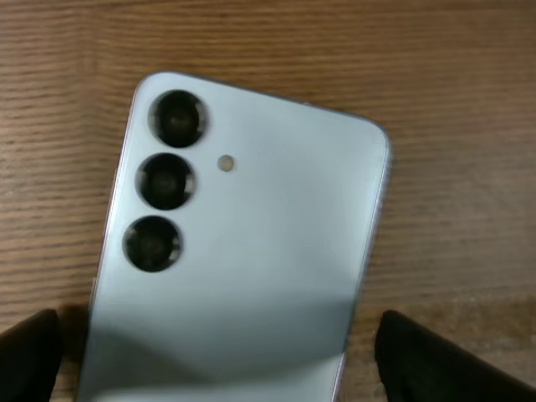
[request] Determine the displacement, expressed in the gripper frame, that brings the fingertips to the phone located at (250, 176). Give it in centimeters. Digits only. Use signs: + is right and down and forward.
[reply] [0.8, -3.7, 1.6]
